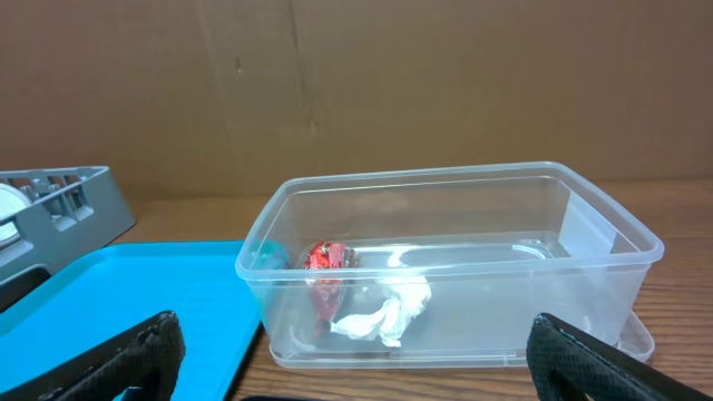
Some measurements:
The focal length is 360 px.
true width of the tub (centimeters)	29.0
